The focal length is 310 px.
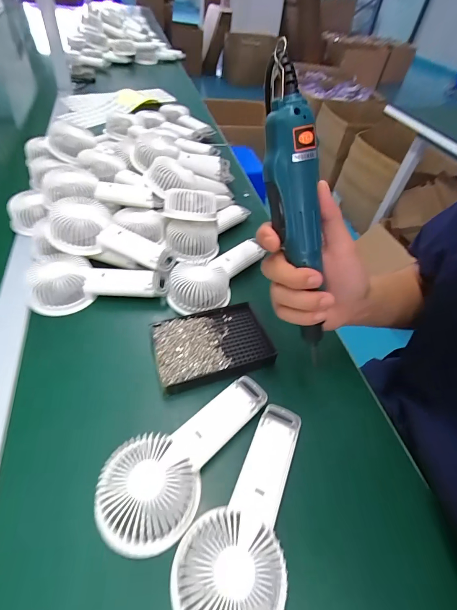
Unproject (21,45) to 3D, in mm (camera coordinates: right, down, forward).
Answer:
(-1110, -1386, 1675)

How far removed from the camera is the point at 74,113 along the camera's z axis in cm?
81.2

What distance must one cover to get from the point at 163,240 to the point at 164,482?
0.360 meters

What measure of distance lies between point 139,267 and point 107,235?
2.32 inches

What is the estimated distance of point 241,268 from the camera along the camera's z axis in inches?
18.46

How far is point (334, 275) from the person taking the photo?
27.9 cm

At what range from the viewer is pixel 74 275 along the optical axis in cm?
40.4

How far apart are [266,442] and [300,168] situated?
245 mm

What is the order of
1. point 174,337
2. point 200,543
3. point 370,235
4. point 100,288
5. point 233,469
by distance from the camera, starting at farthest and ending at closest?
point 370,235 → point 100,288 → point 174,337 → point 233,469 → point 200,543

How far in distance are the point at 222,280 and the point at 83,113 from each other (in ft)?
2.403

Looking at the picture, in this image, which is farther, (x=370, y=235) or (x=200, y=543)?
(x=370, y=235)

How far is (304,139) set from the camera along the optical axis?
0.229 m

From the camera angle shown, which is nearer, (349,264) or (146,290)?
(349,264)

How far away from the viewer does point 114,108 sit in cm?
86.5

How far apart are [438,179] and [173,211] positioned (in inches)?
46.19

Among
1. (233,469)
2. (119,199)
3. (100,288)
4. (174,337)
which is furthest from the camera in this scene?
(119,199)

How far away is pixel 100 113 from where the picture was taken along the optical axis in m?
0.841

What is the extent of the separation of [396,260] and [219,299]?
1.276 m

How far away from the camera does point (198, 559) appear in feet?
0.751

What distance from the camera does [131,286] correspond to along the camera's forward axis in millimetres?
417

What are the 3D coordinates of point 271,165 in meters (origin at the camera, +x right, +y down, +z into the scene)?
(0.033, -0.107, 0.239)

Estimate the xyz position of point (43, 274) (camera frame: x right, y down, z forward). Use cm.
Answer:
(-23.4, -3.9, 39.7)

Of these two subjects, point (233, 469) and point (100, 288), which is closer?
point (233, 469)
